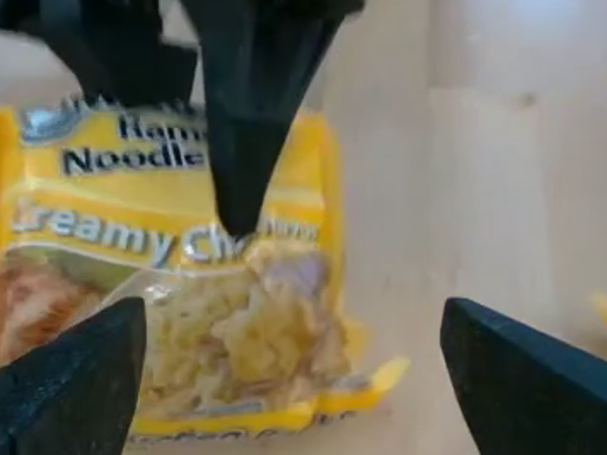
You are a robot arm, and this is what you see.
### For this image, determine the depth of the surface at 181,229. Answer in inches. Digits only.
5.7

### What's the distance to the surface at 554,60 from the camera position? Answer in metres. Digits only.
0.277

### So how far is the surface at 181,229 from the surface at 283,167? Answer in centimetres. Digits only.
4.2

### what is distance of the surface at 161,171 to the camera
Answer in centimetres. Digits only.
14.9

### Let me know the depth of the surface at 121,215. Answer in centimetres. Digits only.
13.9

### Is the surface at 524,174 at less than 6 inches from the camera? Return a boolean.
false

